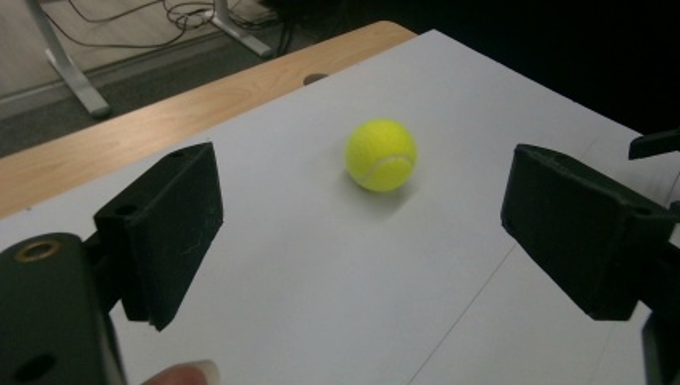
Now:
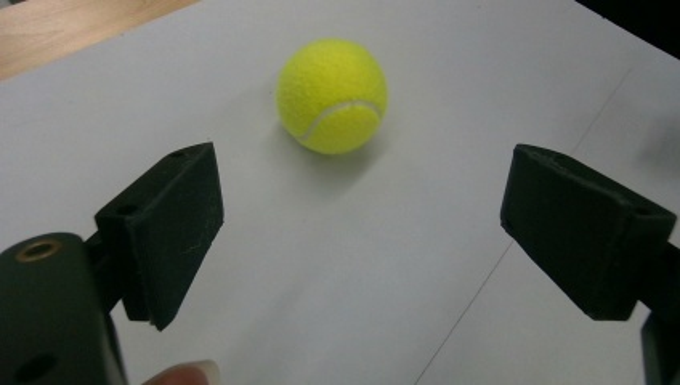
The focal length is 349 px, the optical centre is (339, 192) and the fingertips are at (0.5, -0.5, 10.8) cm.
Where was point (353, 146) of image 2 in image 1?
[394, 186]
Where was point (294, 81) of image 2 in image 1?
[359, 143]
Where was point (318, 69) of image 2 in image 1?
[374, 136]
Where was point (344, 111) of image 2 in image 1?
[391, 162]
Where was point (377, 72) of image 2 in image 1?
[411, 138]
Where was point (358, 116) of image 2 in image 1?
[399, 165]
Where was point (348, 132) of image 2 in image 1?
[392, 176]
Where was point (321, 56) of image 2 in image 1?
[376, 129]
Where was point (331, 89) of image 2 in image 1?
[383, 148]
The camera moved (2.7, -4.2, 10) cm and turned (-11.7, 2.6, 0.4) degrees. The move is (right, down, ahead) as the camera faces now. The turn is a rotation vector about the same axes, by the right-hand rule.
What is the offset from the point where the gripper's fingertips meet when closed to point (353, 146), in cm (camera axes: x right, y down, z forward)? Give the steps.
Same point in image 1: (394, 186)
Lens distortion: small
With the camera's turn undone = (394, 186) rotated by (11.7, -2.6, -0.4) degrees = (379, 113)
Shift in y = 113 - 146 = -33 px
Pixels from centre = 113 - 192 = -79 px
Depth = (focal length * move down - pixels from centre * move ahead) / shift = (349 * (-4.2) - (-79) * 10) / (-33) = (-1465.8 - (-790)) / (-33) = -675.8 / (-33) = 20.5 cm
Right of the camera = (x - centre x) * depth / focal length = (353 - 339) * 20.5 / 349 = 0.8 cm
Down from the camera = (y - centre y) * depth / focal length = (146 - 192) * 20.5 / 349 = -2.7 cm
Offset = (right, down, depth) - fingertips = (0.8, -2.7, 20.5) - (0.5, -0.5, 10.8) = (0.3, -2.2, 9.7) cm
Would closing now pinch that exact spot? no
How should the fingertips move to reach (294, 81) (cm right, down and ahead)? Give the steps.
Same point in image 1: (359, 143)
Lens distortion: small
With the camera's turn undone = (359, 143) rotated by (11.7, -2.6, -0.4) degrees = (343, 67)
Shift in x = 343 - 294 = 49 px
Pixels from centre = 343 - 339 = 4 px
Depth = (focal length * move right - pixels from centre * move ahead) / shift = (349 * 2.7 - 4 * 10) / 49 = (942.3 - 40) / 49 = 902.3 / 49 = 18.4 cm
Right of the camera = (x - centre x) * depth / focal length = (294 - 339) * 18.4 / 349 = -2.4 cm
Down from the camera = (y - centre y) * depth / focal length = (81 - 192) * 18.4 / 349 = -5.9 cm
Offset = (right, down, depth) - fingertips = (-2.4, -5.9, 18.4) - (0.5, -0.5, 10.8) = (-2.9, -5.4, 7.6) cm
Would closing now pinch that exact spot? no
